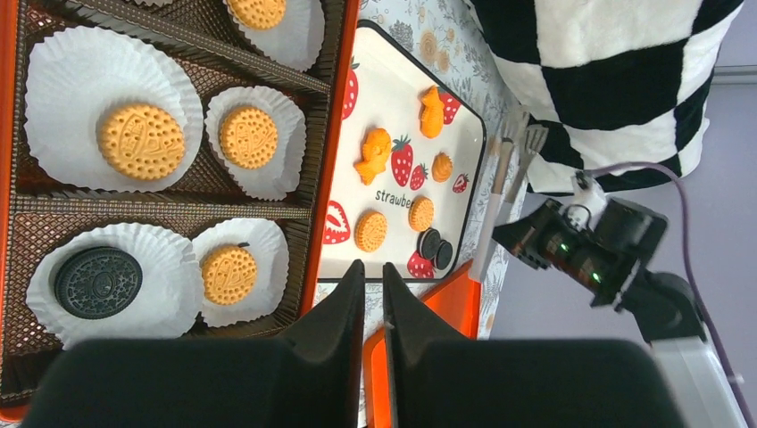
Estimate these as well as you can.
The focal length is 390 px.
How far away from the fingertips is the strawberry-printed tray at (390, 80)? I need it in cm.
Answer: 33.7 centimetres
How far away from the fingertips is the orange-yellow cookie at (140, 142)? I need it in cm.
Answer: 19.1 centimetres
